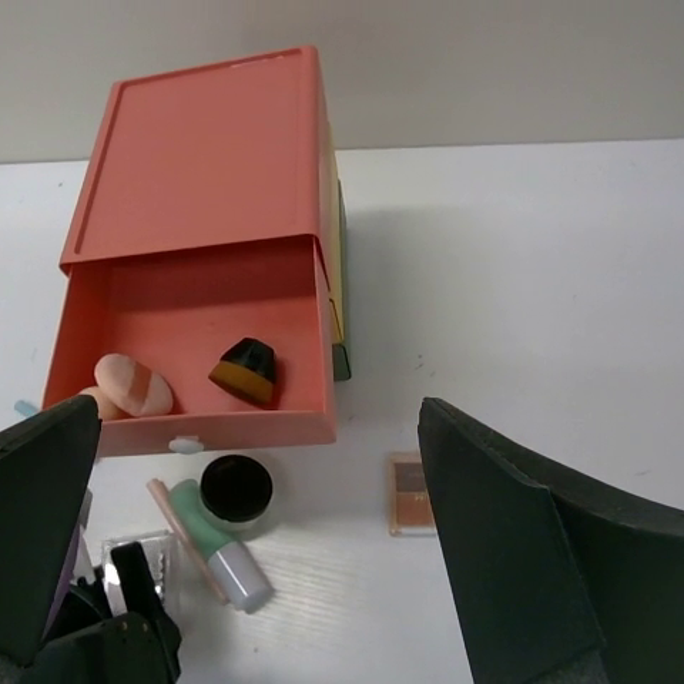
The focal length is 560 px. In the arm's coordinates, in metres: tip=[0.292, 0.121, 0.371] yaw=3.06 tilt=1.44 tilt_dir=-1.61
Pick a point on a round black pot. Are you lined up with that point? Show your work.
Round black pot: pixel (235, 489)
Going straight down, the gripper lands at: (383, 594)
Gap right in the image ≈ -0.114 m
Gap up in the image ≈ 0.080 m
Image right, in the arm's axes = (cos(yaw), sin(yaw)) = (cos(3.06), sin(3.06)) = (-0.997, 0.082)
Image up, in the arm's axes = (-sin(yaw), cos(yaw)) = (-0.082, -0.997)
Move = gap right · image right + gap up · image up = -0.114 · (-0.997, 0.082) + 0.080 · (-0.082, -0.997) = (0.107, -0.089) m
Goal = tip + move = (0.292, 0.121) + (0.107, -0.089) = (0.399, 0.032) m
Length of the move = √(0.107² + (-0.089)²) = 0.139 m
Lined up (within 0.02 m)? 0.139 ≥ 0.02, so no
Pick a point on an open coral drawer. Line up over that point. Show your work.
Open coral drawer: pixel (194, 305)
Going straight down, the gripper lands at: (383, 594)
Gap right in the image ≈ -0.113 m
Gap up in the image ≈ 0.186 m
Image right, in the arm's axes = (cos(yaw), sin(yaw)) = (cos(3.06), sin(3.06)) = (-0.997, 0.082)
Image up, in the arm's axes = (-sin(yaw), cos(yaw)) = (-0.082, -0.997)
Move = gap right · image right + gap up · image up = -0.113 · (-0.997, 0.082) + 0.186 · (-0.082, -0.997) = (0.097, -0.195) m
Goal = tip + move = (0.292, 0.121) + (0.097, -0.195) = (0.389, -0.074) m
Length of the move = √(0.097² + (-0.195)²) = 0.218 m
Lined up before moving (within 0.02 m)? 0.218 ≥ 0.02, so no
